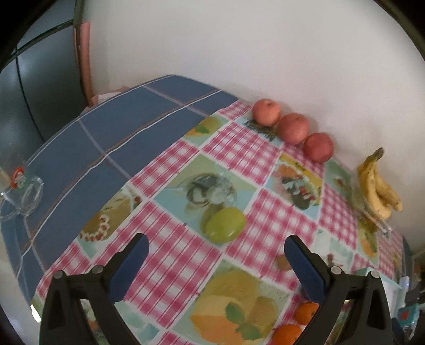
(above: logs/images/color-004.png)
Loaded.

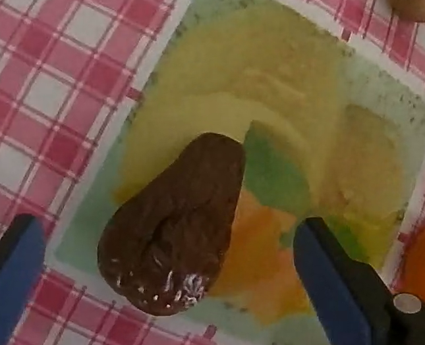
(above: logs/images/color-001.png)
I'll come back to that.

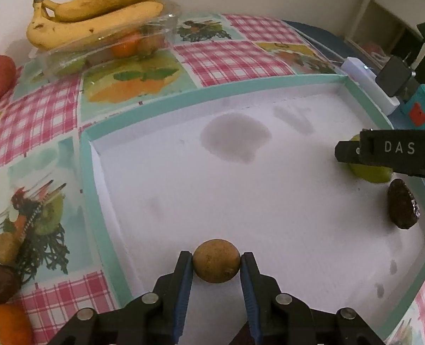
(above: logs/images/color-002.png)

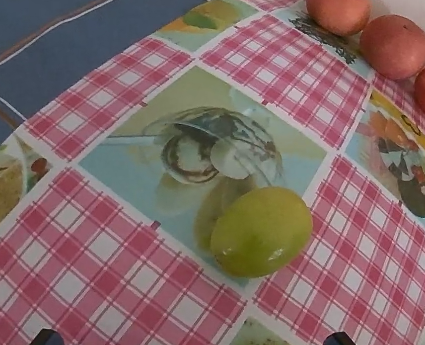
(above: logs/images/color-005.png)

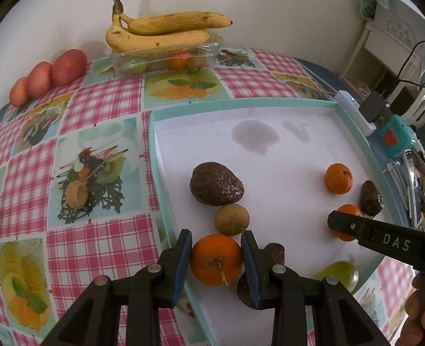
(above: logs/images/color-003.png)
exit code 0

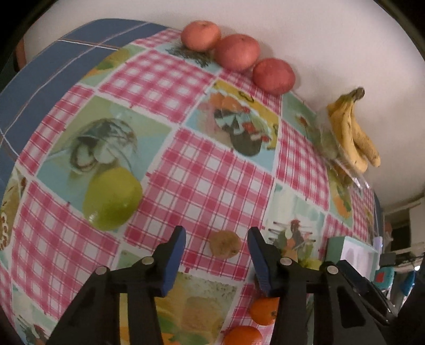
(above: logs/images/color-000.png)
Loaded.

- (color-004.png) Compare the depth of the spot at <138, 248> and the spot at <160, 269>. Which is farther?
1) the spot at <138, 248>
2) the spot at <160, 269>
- 2
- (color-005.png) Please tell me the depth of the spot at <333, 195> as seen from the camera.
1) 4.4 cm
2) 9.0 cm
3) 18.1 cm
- 3
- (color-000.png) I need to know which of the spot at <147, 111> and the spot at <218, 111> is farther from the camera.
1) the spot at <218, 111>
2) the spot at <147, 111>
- 1
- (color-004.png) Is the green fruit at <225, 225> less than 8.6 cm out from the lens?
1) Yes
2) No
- 2
